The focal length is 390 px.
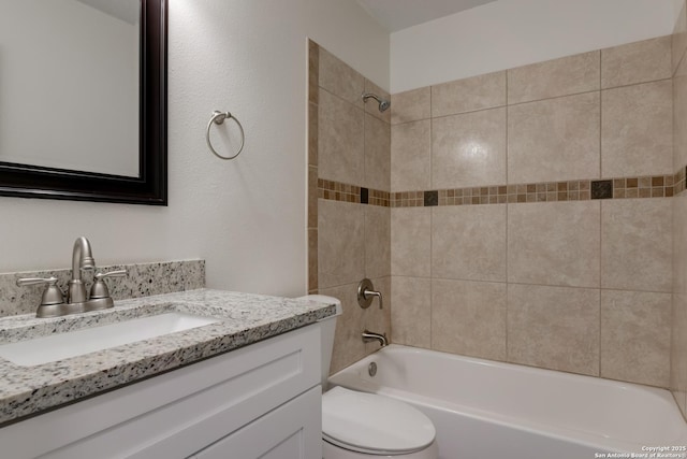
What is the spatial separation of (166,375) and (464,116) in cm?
216

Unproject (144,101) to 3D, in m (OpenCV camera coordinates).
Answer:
(-0.60, -0.38, 1.18)

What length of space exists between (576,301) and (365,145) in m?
1.42

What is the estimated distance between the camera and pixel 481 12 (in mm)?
2293

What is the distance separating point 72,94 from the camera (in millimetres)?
1044

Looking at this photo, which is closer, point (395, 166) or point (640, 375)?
point (640, 375)

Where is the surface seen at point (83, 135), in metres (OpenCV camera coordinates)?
(-0.70, -0.25, 1.06)

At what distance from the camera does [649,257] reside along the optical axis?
1.89m

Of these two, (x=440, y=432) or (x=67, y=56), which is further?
(x=440, y=432)

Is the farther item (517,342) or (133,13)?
(517,342)

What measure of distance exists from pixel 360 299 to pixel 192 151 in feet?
4.19

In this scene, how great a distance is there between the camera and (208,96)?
138 cm

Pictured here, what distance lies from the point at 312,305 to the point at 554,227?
5.27 ft

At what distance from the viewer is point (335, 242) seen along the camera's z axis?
6.73 ft

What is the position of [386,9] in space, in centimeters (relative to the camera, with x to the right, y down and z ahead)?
(26, -131, 233)

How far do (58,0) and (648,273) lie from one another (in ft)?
8.24

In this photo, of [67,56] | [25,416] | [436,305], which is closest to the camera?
[25,416]

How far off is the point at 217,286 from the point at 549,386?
1.74m

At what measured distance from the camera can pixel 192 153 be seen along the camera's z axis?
52.5 inches

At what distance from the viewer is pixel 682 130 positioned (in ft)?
5.36

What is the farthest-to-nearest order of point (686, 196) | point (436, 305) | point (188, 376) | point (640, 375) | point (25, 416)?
point (436, 305) → point (640, 375) → point (686, 196) → point (188, 376) → point (25, 416)

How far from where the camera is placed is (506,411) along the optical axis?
6.84ft

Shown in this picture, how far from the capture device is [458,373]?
2.26 m
